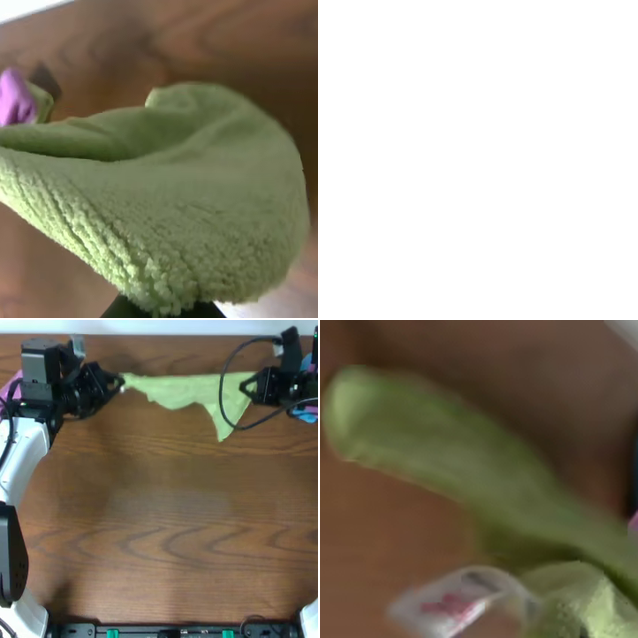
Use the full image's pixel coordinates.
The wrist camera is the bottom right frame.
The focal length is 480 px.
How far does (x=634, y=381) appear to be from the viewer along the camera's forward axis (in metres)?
0.558

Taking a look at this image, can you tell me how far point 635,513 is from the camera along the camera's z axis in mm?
537

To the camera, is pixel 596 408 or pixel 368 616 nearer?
pixel 368 616

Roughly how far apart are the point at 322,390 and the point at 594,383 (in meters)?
0.296

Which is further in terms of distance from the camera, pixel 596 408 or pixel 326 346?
pixel 596 408

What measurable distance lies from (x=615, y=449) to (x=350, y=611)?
33.8 centimetres

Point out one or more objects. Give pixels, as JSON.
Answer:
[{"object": "white tag", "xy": [442, 607]}]

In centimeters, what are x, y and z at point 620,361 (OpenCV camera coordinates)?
(16.1, -13.4, 53.2)

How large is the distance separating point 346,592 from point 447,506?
87 mm

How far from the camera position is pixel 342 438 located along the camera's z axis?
0.277 meters

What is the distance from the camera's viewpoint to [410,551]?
1.014ft

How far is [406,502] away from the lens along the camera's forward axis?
0.310m

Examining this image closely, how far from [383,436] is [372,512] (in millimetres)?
46

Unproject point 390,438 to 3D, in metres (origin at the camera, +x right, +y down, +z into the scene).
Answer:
(-0.047, -0.022, 0.276)

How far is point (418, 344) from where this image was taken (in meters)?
0.319

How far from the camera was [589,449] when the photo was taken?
1.560ft

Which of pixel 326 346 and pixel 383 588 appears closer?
pixel 326 346

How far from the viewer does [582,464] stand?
0.462 meters
